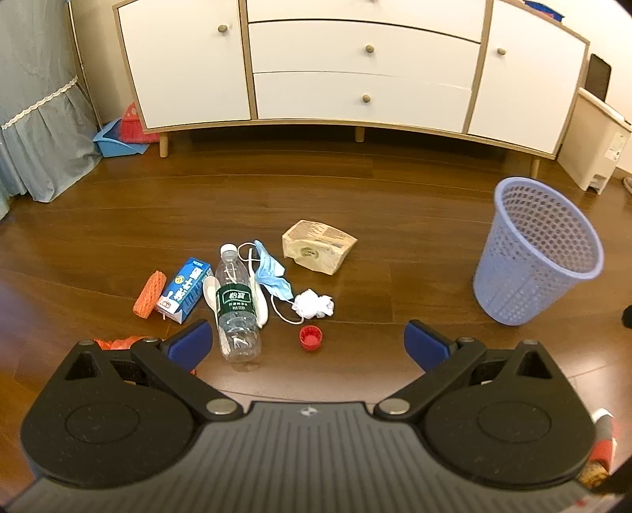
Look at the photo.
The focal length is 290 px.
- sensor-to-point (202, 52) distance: 0.563 metres
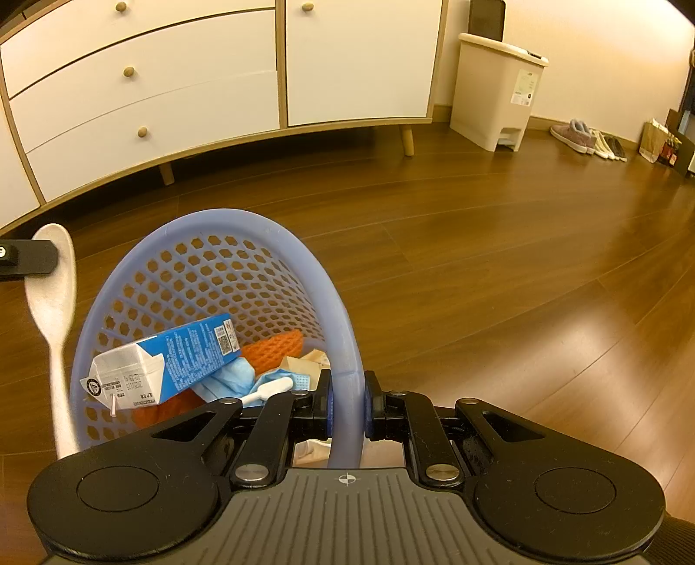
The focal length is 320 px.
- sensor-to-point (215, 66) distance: 0.468 metres
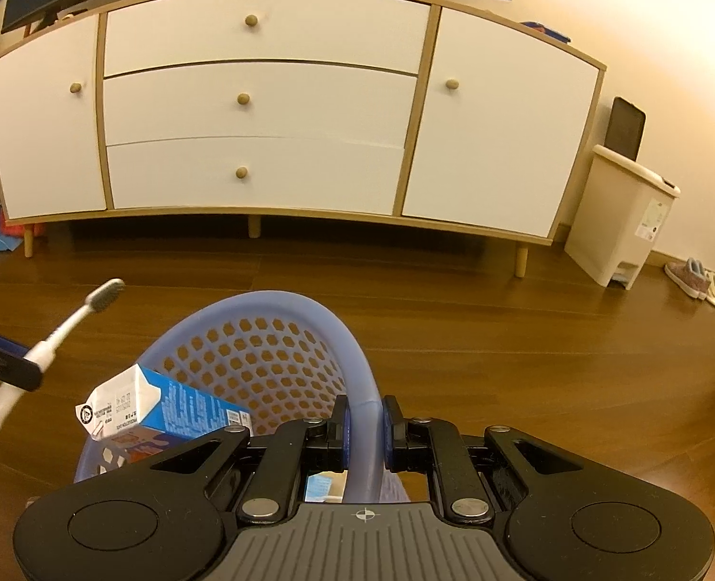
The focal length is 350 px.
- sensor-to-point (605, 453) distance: 0.419 metres
